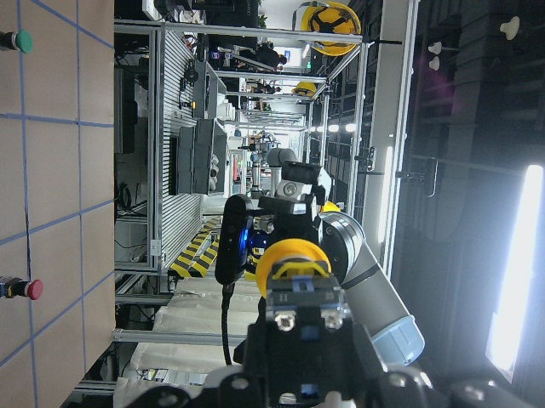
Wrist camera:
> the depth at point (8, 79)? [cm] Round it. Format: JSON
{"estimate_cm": 74}
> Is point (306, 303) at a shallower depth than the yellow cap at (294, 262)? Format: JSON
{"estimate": true}
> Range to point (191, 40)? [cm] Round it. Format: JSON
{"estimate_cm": 239}
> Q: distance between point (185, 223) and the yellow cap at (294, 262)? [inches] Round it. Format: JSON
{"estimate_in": 94}
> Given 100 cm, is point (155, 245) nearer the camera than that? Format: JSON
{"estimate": false}
